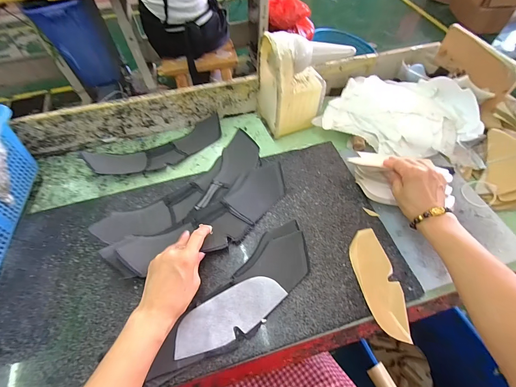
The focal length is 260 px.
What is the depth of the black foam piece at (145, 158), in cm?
57.7
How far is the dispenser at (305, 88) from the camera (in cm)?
56.1
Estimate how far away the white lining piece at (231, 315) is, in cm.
36.3
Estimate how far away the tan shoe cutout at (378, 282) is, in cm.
38.8
